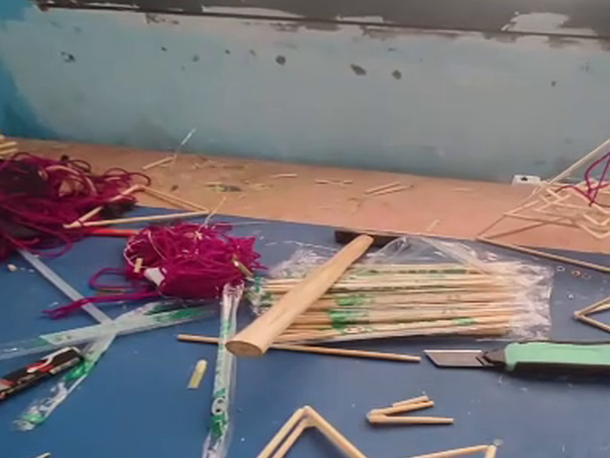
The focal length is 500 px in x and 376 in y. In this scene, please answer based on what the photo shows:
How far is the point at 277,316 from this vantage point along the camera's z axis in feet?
1.141

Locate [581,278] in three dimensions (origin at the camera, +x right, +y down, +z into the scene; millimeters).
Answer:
(259, 59, 428)

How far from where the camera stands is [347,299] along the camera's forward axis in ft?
1.338

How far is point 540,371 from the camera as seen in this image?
1.068ft

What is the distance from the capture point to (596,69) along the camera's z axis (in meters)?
0.564

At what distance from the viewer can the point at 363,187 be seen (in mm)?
661

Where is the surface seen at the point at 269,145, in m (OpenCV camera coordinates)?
(-0.041, -0.150, 0.776)

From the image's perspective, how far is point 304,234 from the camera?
1.754 feet

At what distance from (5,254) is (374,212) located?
0.364 m

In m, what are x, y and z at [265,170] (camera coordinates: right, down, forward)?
(-0.045, -0.097, 0.729)

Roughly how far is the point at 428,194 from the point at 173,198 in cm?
30.2

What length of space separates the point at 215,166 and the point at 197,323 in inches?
15.05

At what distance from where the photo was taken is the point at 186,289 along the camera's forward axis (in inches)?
17.66

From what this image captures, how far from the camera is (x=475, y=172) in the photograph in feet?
2.271

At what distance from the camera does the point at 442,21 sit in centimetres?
60.4
